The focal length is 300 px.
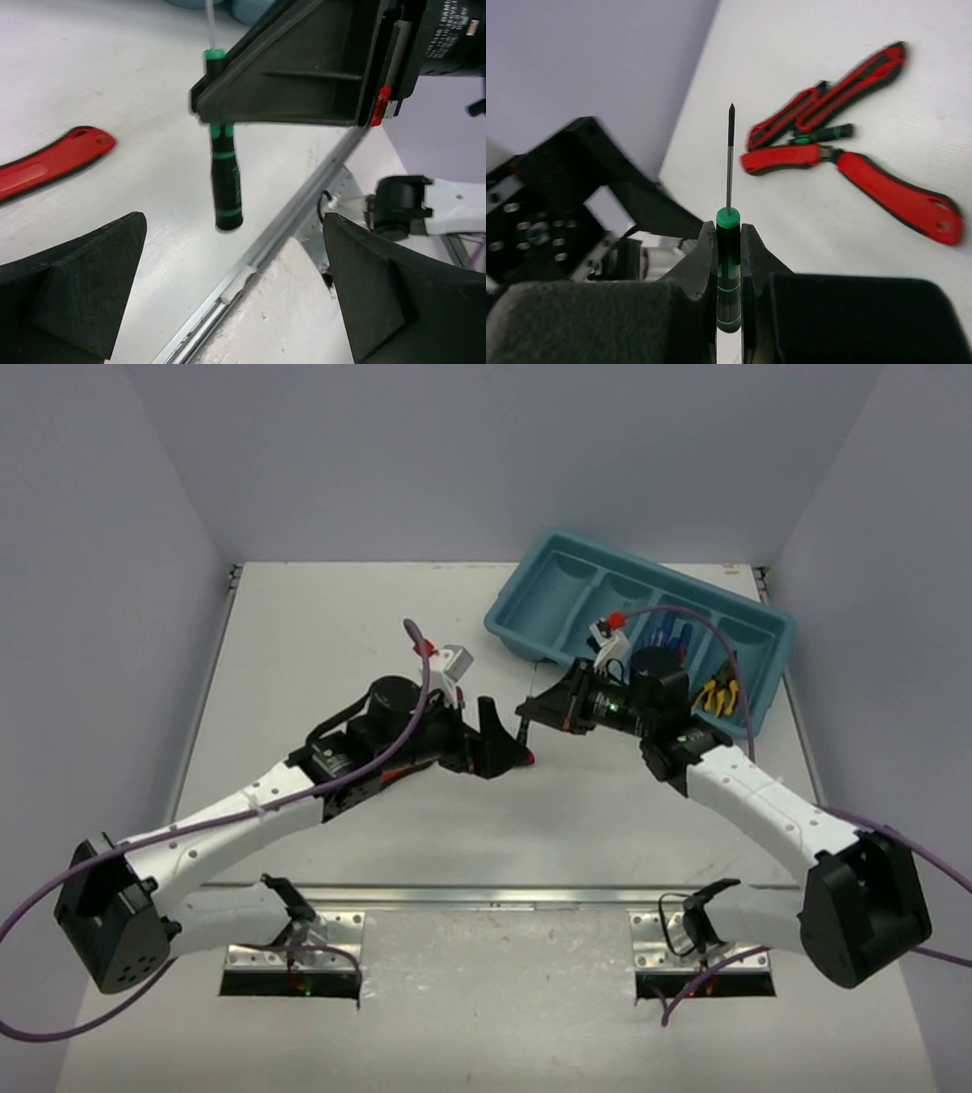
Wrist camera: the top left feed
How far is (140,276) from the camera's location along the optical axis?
32.2 centimetres

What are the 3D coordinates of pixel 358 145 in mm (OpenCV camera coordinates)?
(240, -85, 623)

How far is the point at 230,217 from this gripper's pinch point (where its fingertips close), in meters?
0.01

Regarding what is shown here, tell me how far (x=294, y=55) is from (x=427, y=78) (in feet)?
1.84

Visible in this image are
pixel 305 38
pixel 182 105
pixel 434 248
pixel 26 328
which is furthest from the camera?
pixel 434 248

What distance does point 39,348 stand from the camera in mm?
76

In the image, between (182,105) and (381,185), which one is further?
(381,185)

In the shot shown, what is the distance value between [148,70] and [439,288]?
38.8cm

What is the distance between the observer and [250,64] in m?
0.14

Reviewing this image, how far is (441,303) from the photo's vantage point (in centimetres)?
6.0

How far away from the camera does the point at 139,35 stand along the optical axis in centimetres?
37.3

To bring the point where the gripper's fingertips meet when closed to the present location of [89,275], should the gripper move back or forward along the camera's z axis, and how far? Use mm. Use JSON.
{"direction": "back", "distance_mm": 52}

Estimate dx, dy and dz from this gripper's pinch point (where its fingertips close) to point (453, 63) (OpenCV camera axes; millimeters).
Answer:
(128, -88, 21)

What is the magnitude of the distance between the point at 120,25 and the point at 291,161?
1.027 feet

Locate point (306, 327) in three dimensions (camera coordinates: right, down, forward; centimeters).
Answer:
(9.4, 21.3, 44.4)

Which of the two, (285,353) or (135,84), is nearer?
(135,84)

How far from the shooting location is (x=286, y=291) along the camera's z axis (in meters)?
0.43

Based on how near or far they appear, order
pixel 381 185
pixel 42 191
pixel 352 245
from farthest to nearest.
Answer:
pixel 381 185, pixel 42 191, pixel 352 245

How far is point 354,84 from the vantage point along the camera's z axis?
147 mm

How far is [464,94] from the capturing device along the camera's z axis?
1.802 feet

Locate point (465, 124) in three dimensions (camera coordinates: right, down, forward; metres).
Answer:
(0.435, -0.121, 0.577)

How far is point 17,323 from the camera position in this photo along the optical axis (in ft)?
0.22

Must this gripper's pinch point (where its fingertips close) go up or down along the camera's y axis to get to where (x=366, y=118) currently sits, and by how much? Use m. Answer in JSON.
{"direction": "up", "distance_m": 0.051}

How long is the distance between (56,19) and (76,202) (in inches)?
7.90

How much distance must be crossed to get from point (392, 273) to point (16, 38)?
1.246 ft

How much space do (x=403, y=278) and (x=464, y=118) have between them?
0.65 m
